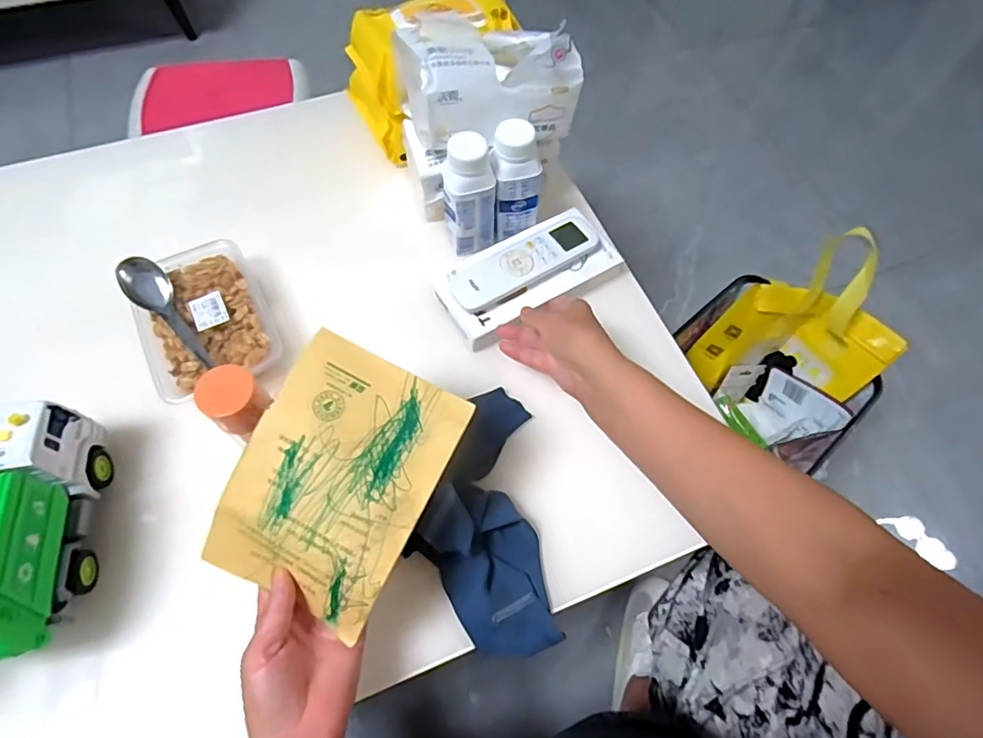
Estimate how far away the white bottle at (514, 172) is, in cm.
56.2
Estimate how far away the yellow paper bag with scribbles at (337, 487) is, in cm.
37.8
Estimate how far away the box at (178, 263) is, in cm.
54.5
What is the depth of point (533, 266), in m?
0.56
